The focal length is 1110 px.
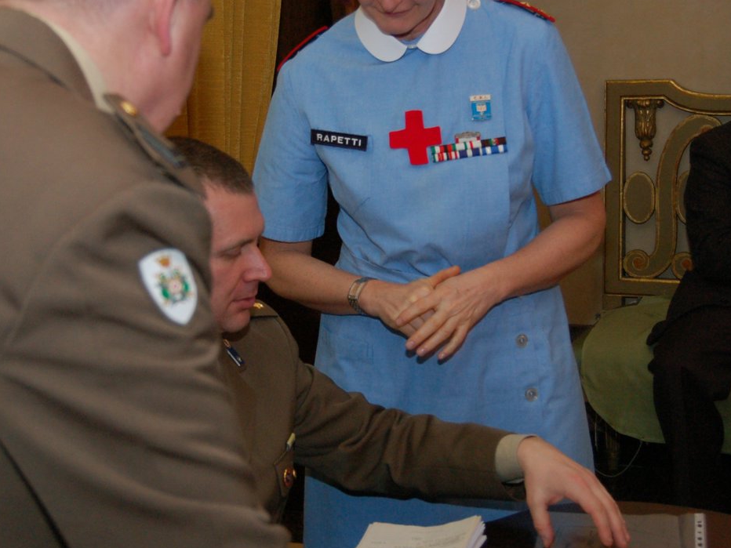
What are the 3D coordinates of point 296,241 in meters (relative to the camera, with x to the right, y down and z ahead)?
(-0.13, -0.06, 2.03)

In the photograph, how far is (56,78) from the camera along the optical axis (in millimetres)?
894

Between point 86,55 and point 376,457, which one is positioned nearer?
point 86,55

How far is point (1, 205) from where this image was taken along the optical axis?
2.62 ft

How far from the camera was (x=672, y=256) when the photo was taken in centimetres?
448

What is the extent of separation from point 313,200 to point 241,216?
1.18 ft

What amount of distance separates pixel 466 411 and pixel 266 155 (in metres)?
0.58

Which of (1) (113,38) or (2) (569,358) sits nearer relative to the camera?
(1) (113,38)

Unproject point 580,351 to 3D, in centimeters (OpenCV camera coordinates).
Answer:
(76, 28, 402)

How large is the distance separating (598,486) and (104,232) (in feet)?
3.25

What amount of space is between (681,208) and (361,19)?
278 centimetres

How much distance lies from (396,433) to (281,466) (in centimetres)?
20

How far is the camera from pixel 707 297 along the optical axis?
379 centimetres

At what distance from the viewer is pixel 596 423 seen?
4.13 m

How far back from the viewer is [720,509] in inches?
146

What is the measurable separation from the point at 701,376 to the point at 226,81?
1788 millimetres

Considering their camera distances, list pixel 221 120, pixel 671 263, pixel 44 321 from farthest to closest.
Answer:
pixel 671 263 → pixel 221 120 → pixel 44 321

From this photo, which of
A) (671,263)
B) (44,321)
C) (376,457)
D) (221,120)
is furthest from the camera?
(671,263)

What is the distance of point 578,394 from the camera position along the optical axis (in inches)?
79.4

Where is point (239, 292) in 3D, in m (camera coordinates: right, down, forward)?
(-0.19, 0.03, 1.71)

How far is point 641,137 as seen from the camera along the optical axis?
453cm

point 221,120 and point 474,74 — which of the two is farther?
point 221,120

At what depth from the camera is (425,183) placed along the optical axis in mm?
1907
